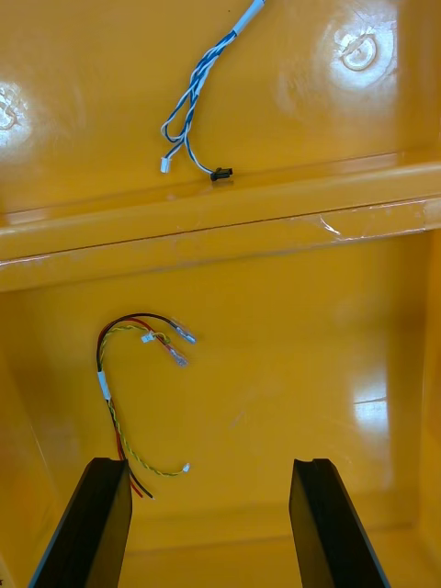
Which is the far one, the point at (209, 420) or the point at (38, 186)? point at (209, 420)
